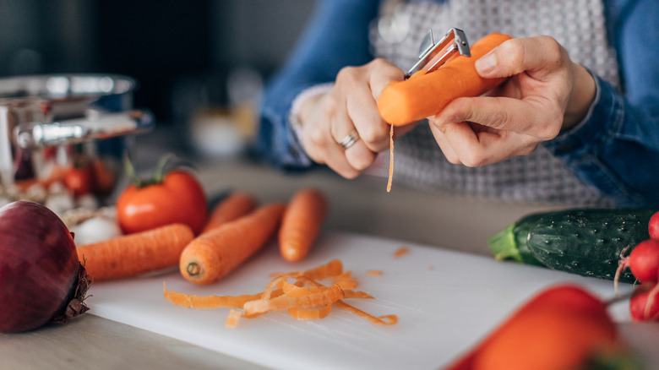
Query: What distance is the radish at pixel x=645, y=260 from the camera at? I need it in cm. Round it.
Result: Around 52 centimetres.
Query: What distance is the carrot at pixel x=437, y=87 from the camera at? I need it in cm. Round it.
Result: Around 52 centimetres.
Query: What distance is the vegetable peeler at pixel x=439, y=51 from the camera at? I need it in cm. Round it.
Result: Around 56 centimetres.
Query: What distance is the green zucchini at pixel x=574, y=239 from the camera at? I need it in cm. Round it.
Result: Around 60 centimetres.
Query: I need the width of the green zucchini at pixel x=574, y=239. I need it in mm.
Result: Around 54 millimetres.
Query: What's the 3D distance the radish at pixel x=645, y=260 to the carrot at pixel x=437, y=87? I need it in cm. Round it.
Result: Around 19 centimetres.
